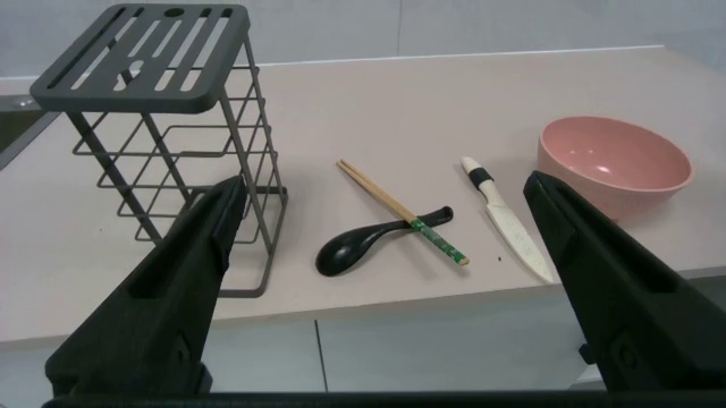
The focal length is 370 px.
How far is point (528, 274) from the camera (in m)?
0.359
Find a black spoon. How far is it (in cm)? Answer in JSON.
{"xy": [371, 241], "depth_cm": 36.4}
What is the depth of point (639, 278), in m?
0.086
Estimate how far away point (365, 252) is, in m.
0.363
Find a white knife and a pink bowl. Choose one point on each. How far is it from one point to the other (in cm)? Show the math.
White knife: pixel (506, 218), depth: about 40.5 cm
Pink bowl: pixel (613, 159), depth: about 44.9 cm
Gap in the image plane: about 16.5 cm
Depth gap = 44.9 - 40.5 = 4.4 cm
Straight-line distance = sqrt(gap in the image plane^2 + depth gap^2) = sqrt(16.5^2 + 4.4^2) = 17.1 cm
